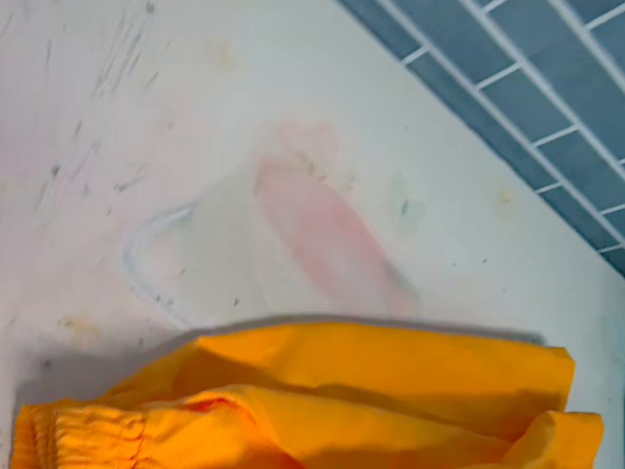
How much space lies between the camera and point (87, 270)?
0.32m

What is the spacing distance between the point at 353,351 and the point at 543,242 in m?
0.35

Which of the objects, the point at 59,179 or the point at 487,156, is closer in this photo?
the point at 59,179

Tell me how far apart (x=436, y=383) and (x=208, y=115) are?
0.863 ft

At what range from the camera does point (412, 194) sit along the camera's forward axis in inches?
23.06

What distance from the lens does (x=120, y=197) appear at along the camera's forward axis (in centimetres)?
35.1

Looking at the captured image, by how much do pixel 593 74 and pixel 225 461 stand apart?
46.1 cm

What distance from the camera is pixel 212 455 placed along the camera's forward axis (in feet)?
0.99

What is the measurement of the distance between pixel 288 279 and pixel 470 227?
25.1 centimetres

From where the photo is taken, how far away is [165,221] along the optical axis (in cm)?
37.2

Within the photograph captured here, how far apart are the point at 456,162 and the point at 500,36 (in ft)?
0.33

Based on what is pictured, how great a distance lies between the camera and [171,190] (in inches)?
15.03

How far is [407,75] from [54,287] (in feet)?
1.36

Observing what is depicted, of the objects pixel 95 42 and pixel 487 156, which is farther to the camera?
pixel 487 156

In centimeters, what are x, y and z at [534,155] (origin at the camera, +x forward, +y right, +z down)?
(70.3, 19.2, -5.8)

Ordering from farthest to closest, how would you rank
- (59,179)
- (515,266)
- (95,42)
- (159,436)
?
1. (515,266)
2. (95,42)
3. (59,179)
4. (159,436)

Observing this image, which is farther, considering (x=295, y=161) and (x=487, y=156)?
(x=487, y=156)

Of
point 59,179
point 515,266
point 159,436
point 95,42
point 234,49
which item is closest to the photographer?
point 159,436

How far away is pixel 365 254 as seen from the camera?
516 millimetres

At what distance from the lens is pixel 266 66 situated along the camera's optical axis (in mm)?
486

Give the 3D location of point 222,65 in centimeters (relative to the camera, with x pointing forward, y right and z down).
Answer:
(45.1, -6.6, -10.9)

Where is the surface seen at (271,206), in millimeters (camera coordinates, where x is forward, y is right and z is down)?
(449, -31, -18)

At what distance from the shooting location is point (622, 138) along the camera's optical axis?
0.69m
